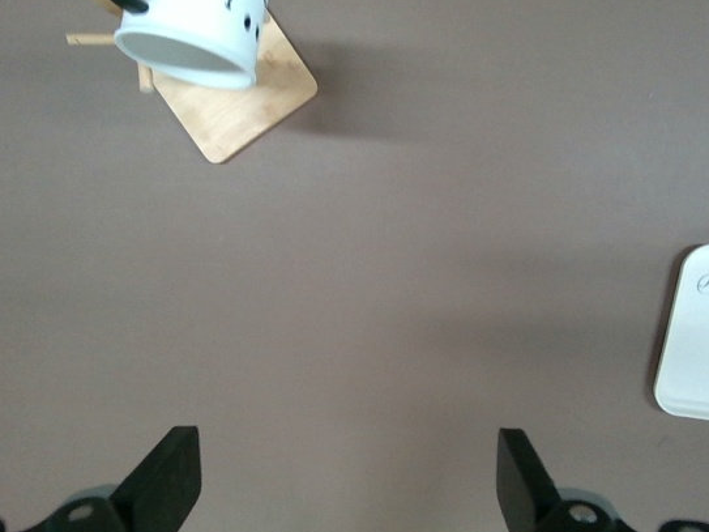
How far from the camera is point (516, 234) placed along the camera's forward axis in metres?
0.612

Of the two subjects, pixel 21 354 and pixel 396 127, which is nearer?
pixel 396 127

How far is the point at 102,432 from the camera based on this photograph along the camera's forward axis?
2.268 ft

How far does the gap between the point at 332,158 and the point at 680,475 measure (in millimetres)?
612

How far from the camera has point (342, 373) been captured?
65.5cm

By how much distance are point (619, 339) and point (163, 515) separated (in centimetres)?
62.5

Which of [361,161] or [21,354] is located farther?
[21,354]

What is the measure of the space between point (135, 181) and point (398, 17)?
375 mm

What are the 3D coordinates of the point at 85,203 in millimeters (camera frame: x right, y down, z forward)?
(-335, -78, 646)

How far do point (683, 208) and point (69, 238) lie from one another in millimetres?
763

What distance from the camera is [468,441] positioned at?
656mm

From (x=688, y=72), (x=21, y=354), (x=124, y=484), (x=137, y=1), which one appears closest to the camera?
(x=124, y=484)

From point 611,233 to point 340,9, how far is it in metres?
0.421

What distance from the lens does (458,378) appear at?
2.115ft

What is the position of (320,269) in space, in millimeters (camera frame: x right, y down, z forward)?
(-42, 5, 637)

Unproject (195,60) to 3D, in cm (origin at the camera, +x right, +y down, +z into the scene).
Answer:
(-11.6, -15.0, 37.3)

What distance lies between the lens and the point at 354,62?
596 millimetres

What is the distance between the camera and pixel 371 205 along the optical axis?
62.0cm

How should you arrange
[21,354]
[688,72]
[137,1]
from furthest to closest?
[21,354], [688,72], [137,1]

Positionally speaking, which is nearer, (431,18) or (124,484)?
(124,484)

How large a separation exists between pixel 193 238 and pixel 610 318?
532 mm

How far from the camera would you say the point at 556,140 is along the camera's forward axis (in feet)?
1.942

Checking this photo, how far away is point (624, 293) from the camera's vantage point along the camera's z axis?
24.13 inches
